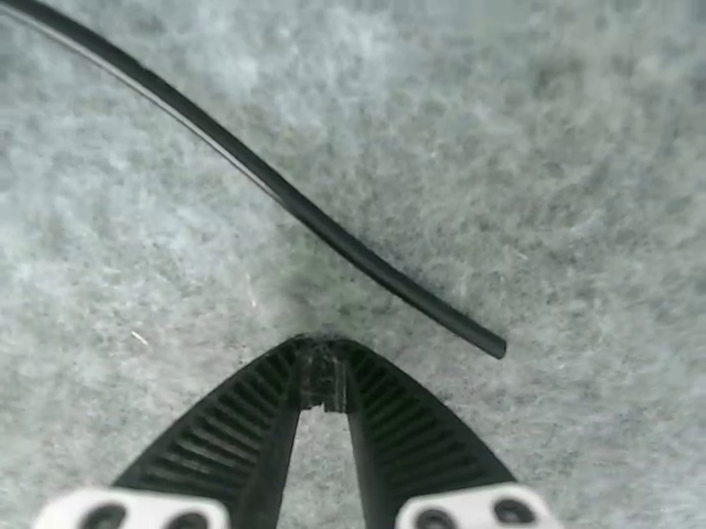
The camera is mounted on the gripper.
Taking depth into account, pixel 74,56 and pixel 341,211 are 0.073 meters apart.
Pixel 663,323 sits 0.143 meters from the camera.
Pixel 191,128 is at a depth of 0.123 meters.
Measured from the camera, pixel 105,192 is 0.132 meters away.
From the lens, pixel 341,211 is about 0.132 meters away.
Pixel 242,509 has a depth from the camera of 0.079 meters.
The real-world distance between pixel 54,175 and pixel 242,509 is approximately 0.100 meters.
